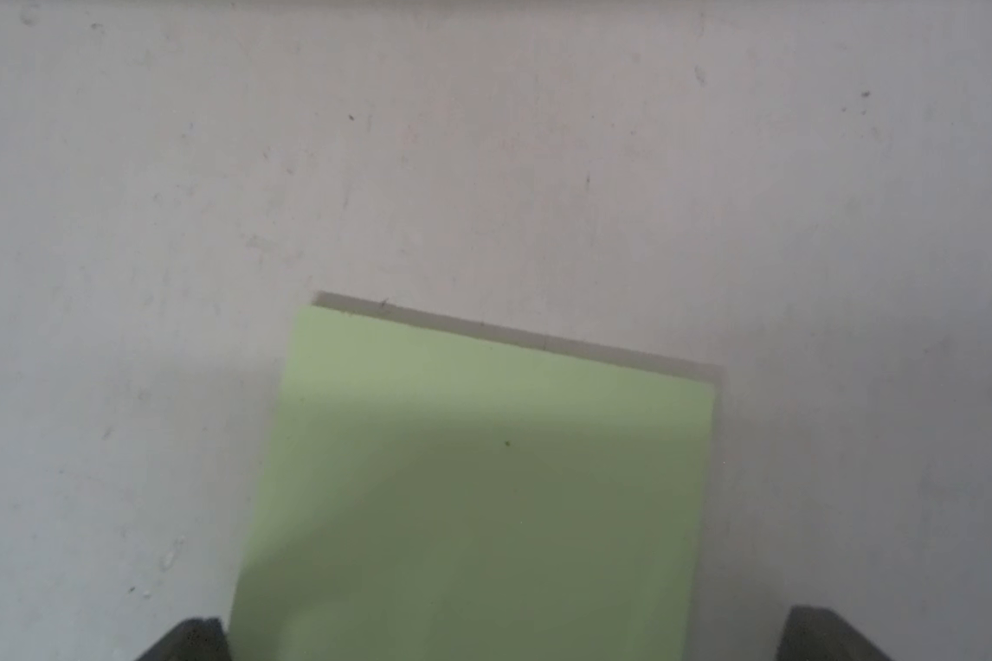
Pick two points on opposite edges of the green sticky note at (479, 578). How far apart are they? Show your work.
Actual size ≈ 7.6 cm
Edge pixels: (246, 547), (687, 606)
Size in the image = √((687 − 246)² + (606 − 547)²) = 445 px
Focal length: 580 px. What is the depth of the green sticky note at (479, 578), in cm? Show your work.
Depth = focal length × actual size ÷ size in the image = 580 × 7.6 ÷ 445 = 9.9 cm
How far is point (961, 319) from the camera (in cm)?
10.5
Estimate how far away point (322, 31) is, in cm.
11.6
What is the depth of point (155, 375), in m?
0.109
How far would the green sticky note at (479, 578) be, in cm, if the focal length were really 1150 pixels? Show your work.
Depth = focal length × actual size ÷ size in the image = 1150 × 7.6 ÷ 445 = 19.6 cm
